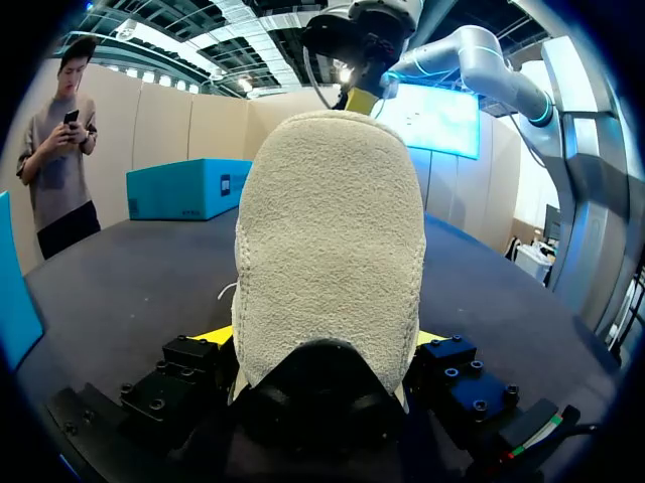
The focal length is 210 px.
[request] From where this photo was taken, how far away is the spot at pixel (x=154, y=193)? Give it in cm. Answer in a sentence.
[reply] Measured from the camera, the spot at pixel (x=154, y=193) is 40.3 cm away.
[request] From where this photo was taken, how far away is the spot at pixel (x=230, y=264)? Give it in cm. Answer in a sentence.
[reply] Measured from the camera, the spot at pixel (x=230, y=264) is 24.4 cm away.
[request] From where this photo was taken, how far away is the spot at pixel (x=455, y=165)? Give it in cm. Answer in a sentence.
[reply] Measured from the camera, the spot at pixel (x=455, y=165) is 182.5 cm away.
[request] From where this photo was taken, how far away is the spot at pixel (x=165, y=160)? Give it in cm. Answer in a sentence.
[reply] Measured from the camera, the spot at pixel (x=165, y=160) is 173.9 cm away.
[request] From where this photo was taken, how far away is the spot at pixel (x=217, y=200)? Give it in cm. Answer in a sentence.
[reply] Measured from the camera, the spot at pixel (x=217, y=200) is 46.5 cm away.
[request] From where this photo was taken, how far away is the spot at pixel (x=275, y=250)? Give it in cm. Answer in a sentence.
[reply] Measured from the camera, the spot at pixel (x=275, y=250) is 7.5 cm away.
